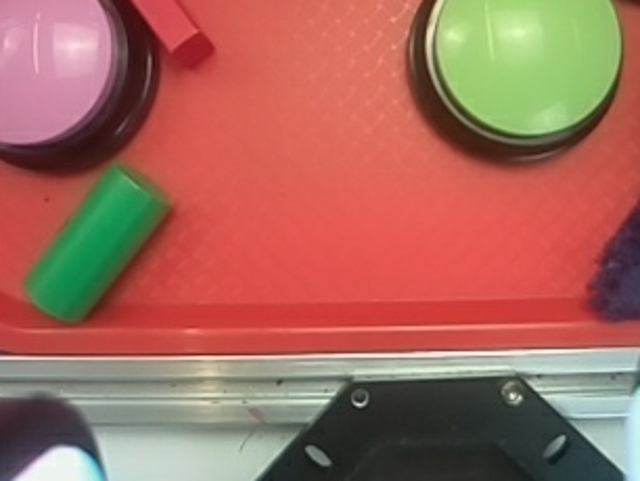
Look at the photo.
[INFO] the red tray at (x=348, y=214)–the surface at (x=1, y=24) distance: 15.5 centimetres.
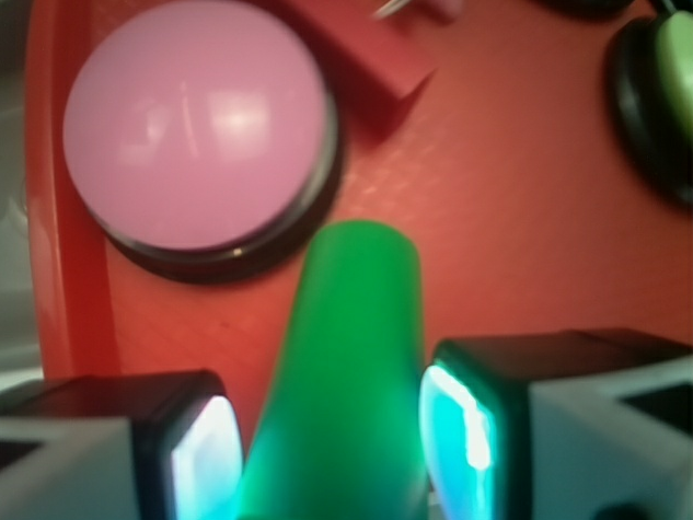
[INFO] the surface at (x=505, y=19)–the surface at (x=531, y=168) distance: 6.4 centimetres.
